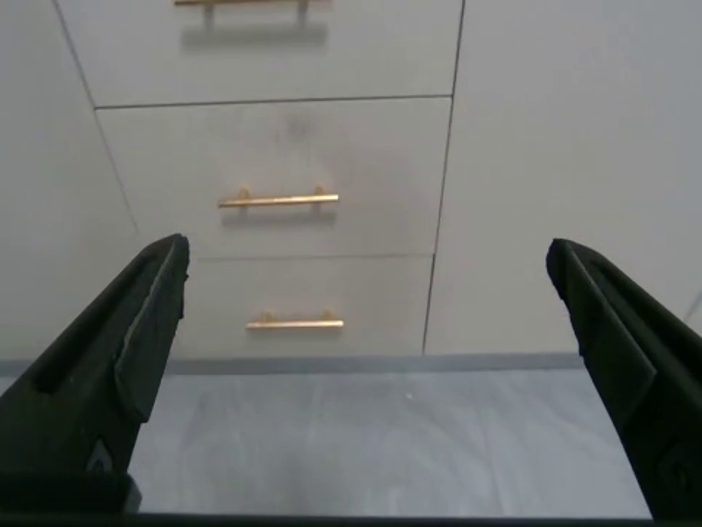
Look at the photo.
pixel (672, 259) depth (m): 0.764
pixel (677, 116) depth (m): 0.591
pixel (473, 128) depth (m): 0.584
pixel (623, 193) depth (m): 0.664
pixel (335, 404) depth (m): 0.853
